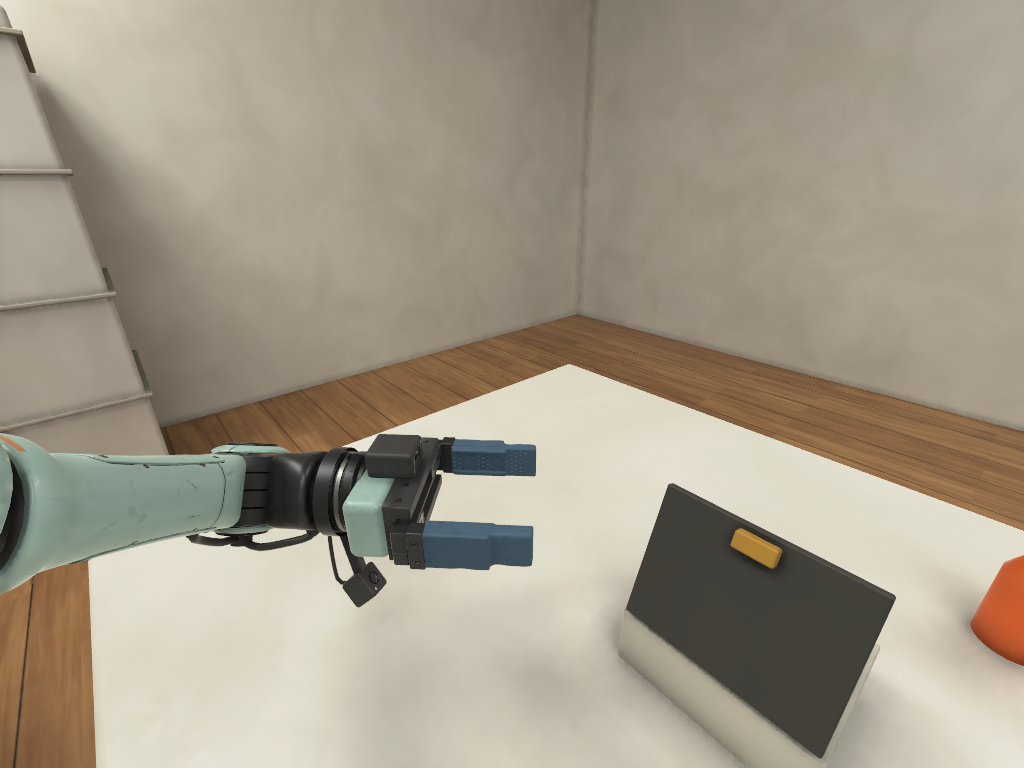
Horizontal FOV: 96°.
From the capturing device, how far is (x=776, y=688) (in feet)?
1.03

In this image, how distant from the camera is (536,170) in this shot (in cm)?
366.5

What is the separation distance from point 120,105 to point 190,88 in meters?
0.30

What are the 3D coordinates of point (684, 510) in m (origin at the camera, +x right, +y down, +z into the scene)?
(0.137, 0.101, 0.367)

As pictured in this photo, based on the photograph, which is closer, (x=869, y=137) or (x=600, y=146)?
(x=869, y=137)

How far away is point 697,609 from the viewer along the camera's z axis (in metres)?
0.35

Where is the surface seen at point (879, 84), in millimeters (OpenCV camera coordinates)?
(1964, -1600, 2459)

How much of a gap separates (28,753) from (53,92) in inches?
92.49

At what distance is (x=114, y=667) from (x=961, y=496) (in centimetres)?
270.9

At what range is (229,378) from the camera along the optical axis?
2658 millimetres

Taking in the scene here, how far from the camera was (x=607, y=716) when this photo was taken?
1.257 ft

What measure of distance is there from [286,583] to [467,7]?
3.54 m

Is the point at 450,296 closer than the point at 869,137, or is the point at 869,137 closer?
the point at 869,137

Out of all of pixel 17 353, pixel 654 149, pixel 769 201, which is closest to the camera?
pixel 17 353

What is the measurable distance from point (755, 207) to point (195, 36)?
326.0 centimetres

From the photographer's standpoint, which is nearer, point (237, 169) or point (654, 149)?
point (237, 169)

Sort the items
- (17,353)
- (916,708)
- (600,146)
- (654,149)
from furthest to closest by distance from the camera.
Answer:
1. (600,146)
2. (654,149)
3. (17,353)
4. (916,708)

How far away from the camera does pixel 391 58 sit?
8.886 feet

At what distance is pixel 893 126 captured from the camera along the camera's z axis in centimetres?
246.3

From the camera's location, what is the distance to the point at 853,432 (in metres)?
2.41

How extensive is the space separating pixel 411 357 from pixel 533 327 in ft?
4.00

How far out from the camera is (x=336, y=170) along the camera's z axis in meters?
2.70

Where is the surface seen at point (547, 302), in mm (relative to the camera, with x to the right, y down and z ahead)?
(325, -745, 4209)
